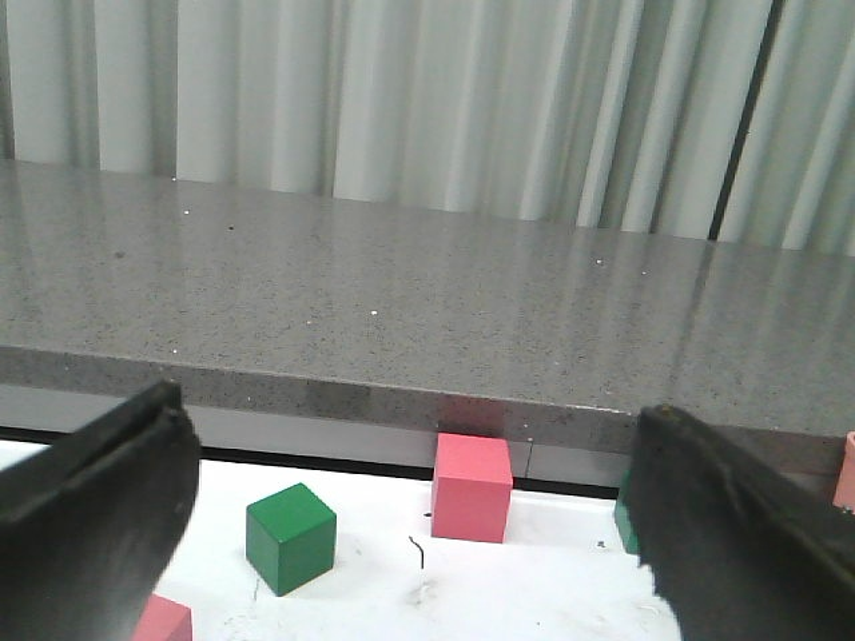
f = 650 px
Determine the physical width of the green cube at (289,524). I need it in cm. about 7 cm
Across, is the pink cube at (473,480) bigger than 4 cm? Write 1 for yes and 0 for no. 1
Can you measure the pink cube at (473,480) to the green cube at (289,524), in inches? about 6 in
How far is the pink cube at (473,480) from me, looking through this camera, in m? about 0.51 m
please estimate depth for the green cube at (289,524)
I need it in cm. about 46 cm
